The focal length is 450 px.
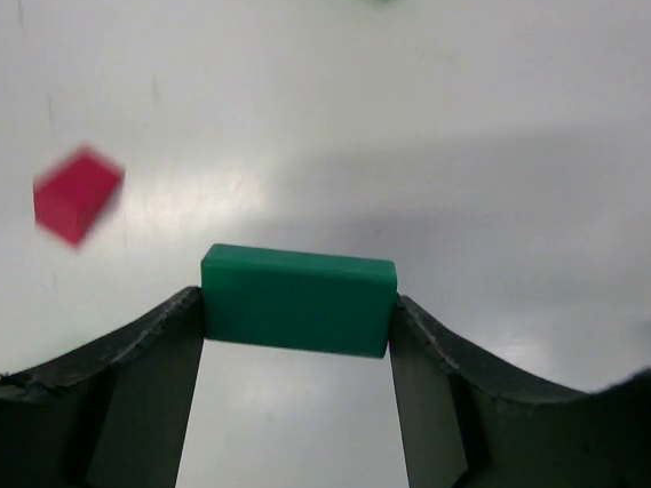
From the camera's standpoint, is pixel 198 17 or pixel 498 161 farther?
pixel 498 161

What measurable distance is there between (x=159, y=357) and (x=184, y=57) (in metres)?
0.216

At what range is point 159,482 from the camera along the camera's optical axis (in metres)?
0.104

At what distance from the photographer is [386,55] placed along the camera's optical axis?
0.274 meters

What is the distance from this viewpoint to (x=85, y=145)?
26.4cm

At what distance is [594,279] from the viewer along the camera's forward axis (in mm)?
300

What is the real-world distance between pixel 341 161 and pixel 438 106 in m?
0.069

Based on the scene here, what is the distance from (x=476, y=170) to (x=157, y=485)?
250 millimetres

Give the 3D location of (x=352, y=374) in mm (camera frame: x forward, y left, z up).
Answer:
(293, -18, -85)

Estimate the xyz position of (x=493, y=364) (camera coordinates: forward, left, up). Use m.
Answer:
(0.088, -0.033, -0.023)

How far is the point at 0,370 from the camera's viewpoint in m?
0.274

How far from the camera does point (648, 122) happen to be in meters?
0.292

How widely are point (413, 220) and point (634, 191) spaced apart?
148 mm

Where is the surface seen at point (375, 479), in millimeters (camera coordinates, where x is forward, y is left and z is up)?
(302, -34, -161)

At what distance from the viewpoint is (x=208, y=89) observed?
0.877 ft

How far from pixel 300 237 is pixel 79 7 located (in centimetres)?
18.5

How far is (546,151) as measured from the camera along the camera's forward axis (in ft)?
0.947

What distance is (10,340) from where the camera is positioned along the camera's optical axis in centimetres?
27.2

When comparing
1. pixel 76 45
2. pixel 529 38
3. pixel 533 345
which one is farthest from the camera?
pixel 533 345

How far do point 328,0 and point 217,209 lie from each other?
0.464 ft

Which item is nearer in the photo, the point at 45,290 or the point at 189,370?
the point at 189,370

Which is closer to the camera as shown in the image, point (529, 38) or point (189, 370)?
point (189, 370)

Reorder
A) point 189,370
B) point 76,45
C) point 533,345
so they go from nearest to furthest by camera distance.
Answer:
point 189,370, point 76,45, point 533,345
